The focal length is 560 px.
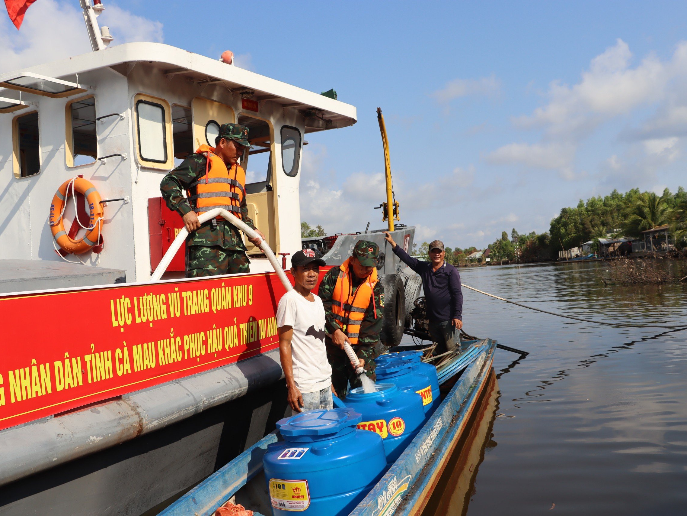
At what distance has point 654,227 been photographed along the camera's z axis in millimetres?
59393

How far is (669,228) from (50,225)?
3649cm

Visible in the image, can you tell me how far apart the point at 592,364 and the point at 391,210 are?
432cm

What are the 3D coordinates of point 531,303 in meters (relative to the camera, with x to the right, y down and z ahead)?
(6.62, 1.61, 19.59)

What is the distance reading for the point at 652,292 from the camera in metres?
20.1

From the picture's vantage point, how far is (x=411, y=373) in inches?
187

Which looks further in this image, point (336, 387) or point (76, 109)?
point (76, 109)

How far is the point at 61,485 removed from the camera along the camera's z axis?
2.78 meters

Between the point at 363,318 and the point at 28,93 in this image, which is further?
the point at 28,93

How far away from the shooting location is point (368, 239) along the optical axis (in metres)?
9.28

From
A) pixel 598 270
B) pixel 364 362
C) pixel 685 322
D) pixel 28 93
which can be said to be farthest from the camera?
pixel 598 270

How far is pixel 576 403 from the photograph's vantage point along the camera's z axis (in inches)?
265

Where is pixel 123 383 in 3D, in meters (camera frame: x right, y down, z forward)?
(-1.28, 0.72, 3.24)

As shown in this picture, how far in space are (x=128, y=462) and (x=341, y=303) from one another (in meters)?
2.09

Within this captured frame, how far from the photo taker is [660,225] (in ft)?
191

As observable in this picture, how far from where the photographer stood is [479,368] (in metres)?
6.79

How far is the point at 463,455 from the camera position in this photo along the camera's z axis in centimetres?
516

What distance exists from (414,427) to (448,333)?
3.18m

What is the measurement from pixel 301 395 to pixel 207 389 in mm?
637

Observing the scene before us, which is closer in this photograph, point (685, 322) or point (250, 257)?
point (250, 257)

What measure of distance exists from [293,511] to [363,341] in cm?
199

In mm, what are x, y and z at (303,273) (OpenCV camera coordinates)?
(-268, 103, 3718)

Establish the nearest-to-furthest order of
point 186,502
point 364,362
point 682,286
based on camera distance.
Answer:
point 186,502, point 364,362, point 682,286
